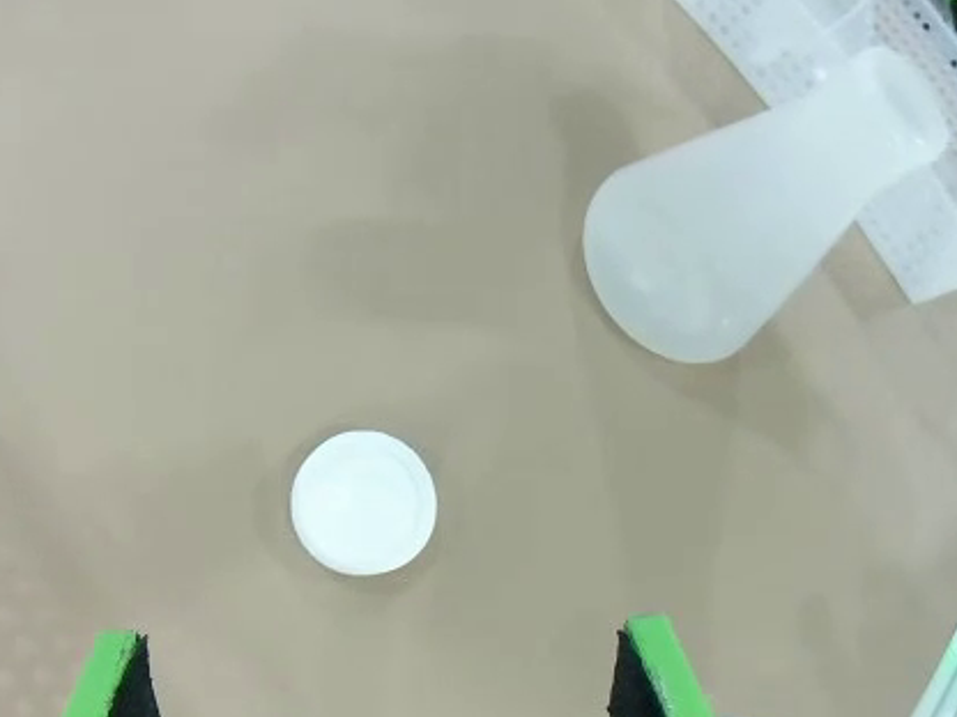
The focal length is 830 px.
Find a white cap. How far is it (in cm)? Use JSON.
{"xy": [366, 504], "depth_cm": 30.3}
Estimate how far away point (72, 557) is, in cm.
27.1
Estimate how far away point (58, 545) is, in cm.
27.0
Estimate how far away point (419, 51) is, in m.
0.383
